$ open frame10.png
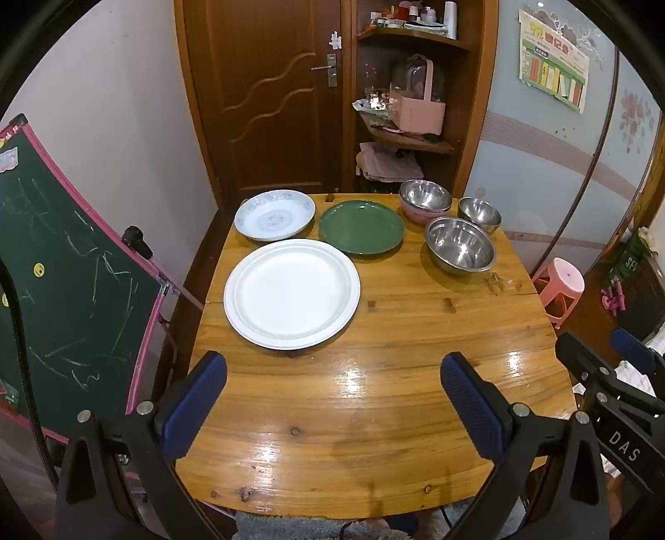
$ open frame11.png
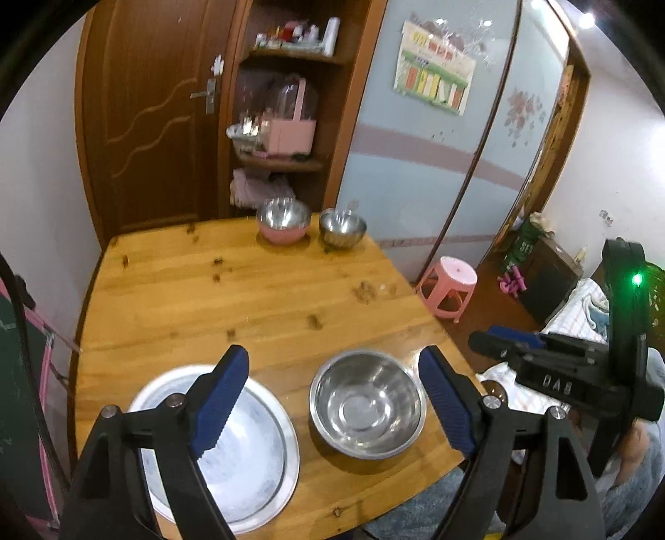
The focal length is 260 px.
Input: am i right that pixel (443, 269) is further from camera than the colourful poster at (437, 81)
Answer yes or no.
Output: yes
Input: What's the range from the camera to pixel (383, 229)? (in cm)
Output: about 117.9cm
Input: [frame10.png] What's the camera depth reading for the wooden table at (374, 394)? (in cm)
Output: about 32.2cm
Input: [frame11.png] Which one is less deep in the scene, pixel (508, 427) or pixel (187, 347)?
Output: pixel (508, 427)
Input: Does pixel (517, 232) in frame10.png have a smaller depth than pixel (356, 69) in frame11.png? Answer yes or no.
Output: no
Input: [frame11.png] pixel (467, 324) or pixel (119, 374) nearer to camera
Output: pixel (119, 374)
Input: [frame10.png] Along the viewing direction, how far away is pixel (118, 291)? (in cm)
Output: about 45.5cm
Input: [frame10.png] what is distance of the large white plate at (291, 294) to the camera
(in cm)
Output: about 42.8cm
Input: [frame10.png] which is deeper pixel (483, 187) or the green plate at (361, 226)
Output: pixel (483, 187)
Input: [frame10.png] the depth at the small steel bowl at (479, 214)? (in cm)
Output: about 51.3cm
